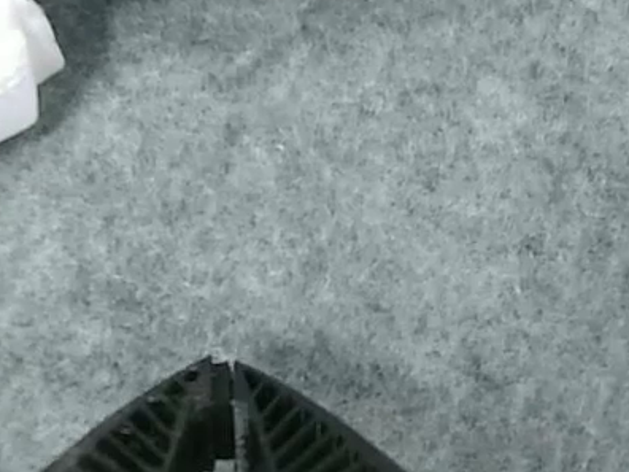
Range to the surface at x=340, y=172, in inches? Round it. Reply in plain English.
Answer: Looking through the camera, the surface at x=340, y=172 is about 6 in away.
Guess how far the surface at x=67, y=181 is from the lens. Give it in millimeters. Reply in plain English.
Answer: Looking through the camera, the surface at x=67, y=181 is about 138 mm away.
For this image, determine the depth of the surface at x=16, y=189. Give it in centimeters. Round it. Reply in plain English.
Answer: The z-distance from the camera to the surface at x=16, y=189 is 14 cm.
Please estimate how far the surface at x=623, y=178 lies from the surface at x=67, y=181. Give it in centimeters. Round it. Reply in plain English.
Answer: The distance separating the surface at x=623, y=178 and the surface at x=67, y=181 is roughly 11 cm.
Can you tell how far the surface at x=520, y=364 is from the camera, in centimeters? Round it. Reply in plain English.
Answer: From the viewpoint of this photo, the surface at x=520, y=364 is 15 cm away.
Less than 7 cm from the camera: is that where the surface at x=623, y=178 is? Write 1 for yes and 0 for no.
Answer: 0
